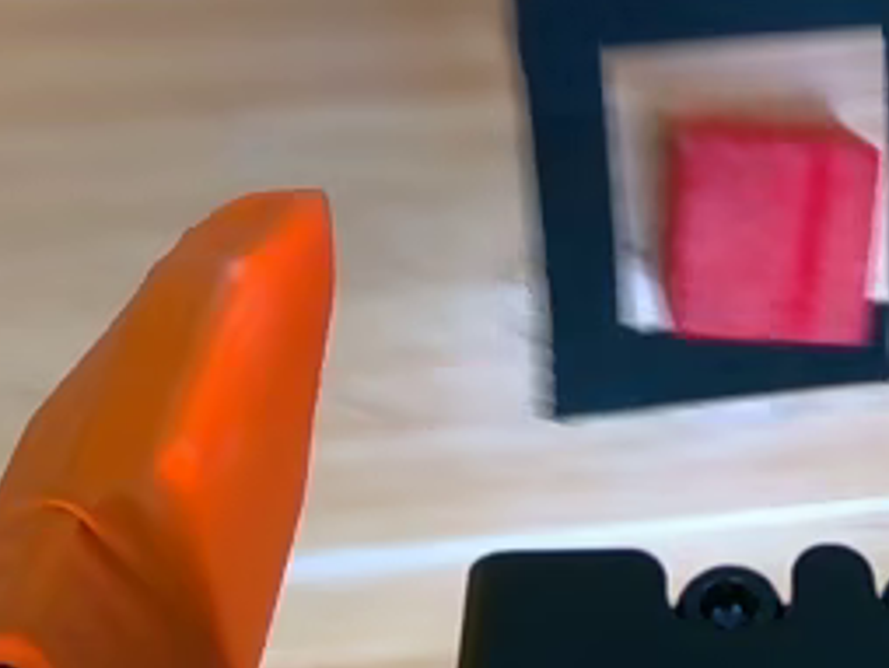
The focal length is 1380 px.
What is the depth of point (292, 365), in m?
0.12
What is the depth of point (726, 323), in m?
0.29
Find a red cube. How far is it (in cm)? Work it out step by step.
Location: (771, 197)
Edge pixels: (669, 228), (872, 236)
Size in the image = sqrt((872 - 669)^2 + (236 - 228)^2) = 203 px
True size ≈ 4.2 cm
Distance from the camera = focal length * true size / size in the image = 1380 * 4.2 / 203 = 28.6 cm
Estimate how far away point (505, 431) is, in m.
0.32
